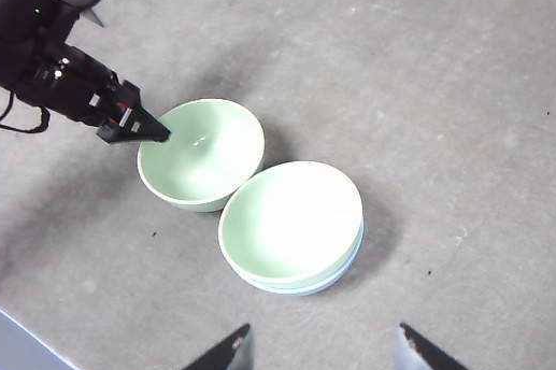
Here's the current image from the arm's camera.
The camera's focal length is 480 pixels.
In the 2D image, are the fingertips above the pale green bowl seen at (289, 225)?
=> Nope
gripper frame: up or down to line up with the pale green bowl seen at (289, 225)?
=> Down
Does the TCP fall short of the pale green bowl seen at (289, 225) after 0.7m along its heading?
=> Nope
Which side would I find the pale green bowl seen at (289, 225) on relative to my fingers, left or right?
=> left
